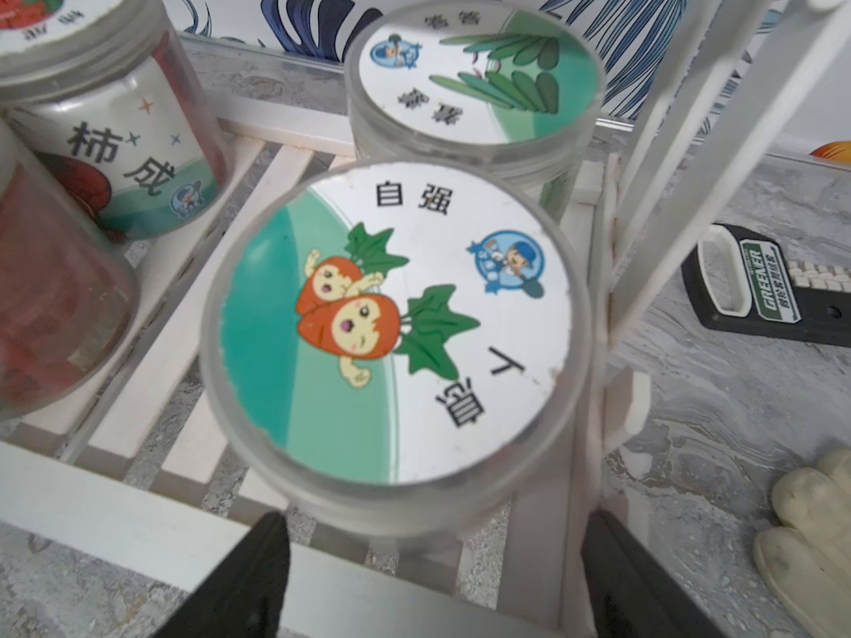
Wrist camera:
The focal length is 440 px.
forward reach from the gripper tips to the jar at (51, 28) = 108 mm
the lid at (397, 337) vertical offset from gripper line, gripper frame = 36 mm up
lateral gap from the gripper to the lid at (397, 337) = 10 mm to the left
sensor-to-lid at (397, 337) distance = 96 mm
alignment offset from the gripper axis to the jar at (51, 28) = 135 mm to the left, 96 mm up
